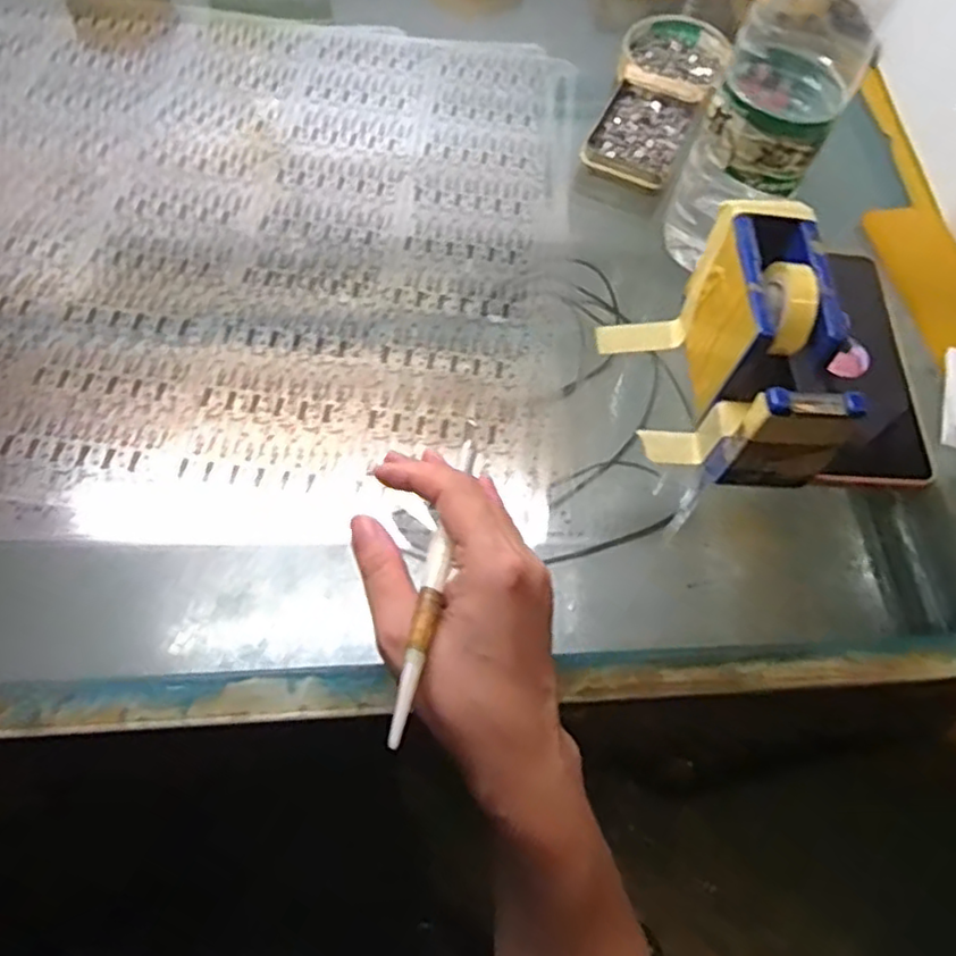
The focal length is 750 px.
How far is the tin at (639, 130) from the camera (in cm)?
52.1
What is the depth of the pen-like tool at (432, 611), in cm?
30.0
